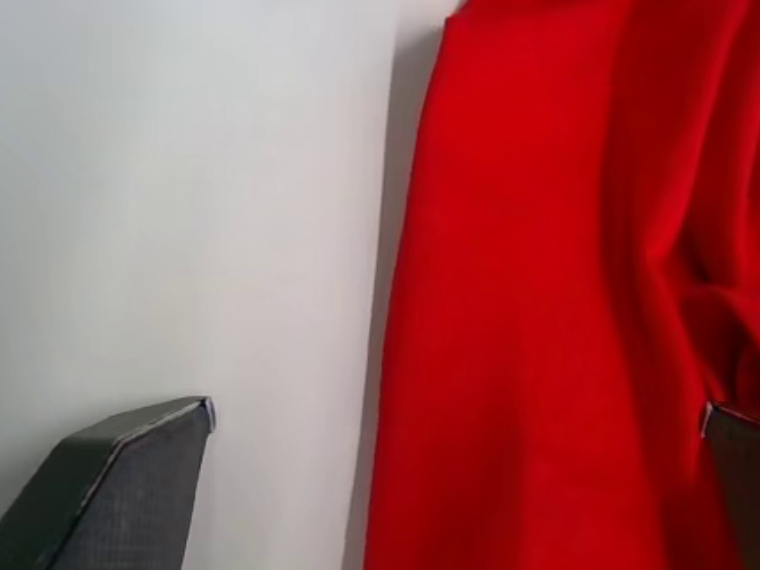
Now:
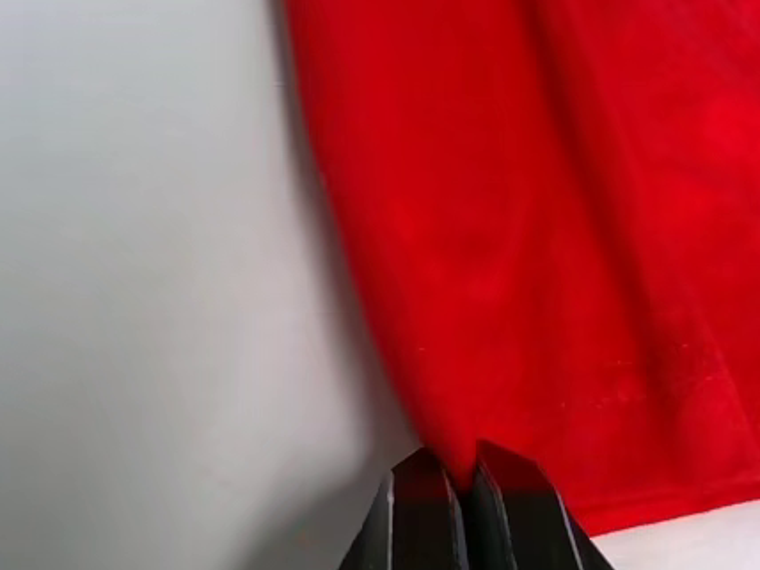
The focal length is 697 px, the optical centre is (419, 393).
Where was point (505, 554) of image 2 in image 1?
on the gripper
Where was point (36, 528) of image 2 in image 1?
out of view
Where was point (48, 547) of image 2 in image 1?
out of view
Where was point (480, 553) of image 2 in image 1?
on the gripper
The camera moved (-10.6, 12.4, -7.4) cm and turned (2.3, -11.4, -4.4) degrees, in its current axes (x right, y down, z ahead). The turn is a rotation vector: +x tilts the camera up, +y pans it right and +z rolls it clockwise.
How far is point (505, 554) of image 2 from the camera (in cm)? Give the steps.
Same point in image 1: it moves with the camera, so can't triangulate
Estimated depth ≈ 6.9 cm
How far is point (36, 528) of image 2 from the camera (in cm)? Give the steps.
Same point in image 1: out of view, so can't triangulate
Estimated depth ≈ 8.2 cm
